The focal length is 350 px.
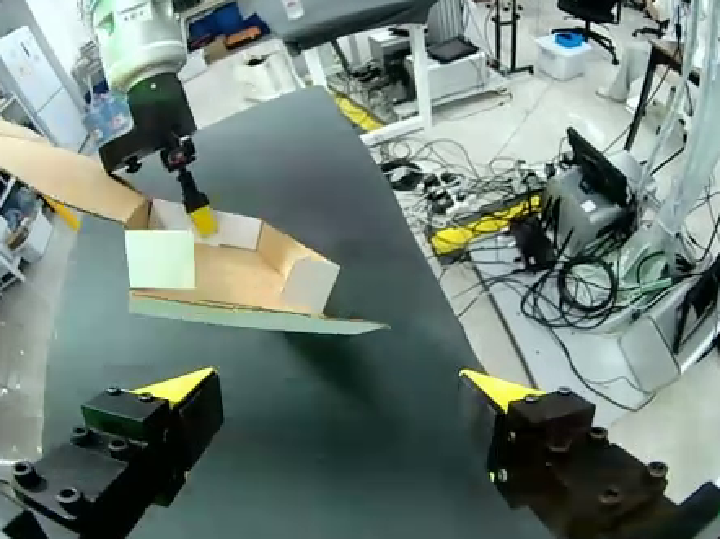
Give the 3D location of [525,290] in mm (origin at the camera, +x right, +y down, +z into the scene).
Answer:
(542, 74, 1037)

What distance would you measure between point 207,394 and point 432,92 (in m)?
1.909

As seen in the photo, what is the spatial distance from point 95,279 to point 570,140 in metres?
1.297

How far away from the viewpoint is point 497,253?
1135 millimetres

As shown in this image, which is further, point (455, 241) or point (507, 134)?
point (507, 134)

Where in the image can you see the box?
(232, 279)

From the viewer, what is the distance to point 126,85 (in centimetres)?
25.7

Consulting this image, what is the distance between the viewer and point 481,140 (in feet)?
5.355

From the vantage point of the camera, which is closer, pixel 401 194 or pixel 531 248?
pixel 531 248

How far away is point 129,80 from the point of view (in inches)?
9.95

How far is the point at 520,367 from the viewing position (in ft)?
3.169

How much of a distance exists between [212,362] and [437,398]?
262 millimetres

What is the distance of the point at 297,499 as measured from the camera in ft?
0.924

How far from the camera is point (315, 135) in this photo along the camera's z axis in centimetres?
59.0

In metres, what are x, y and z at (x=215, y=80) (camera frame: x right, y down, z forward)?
(-1.449, -1.916, 2.894)

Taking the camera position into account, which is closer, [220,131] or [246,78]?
[220,131]

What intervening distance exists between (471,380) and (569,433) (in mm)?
44

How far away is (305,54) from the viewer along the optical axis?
120.2 cm
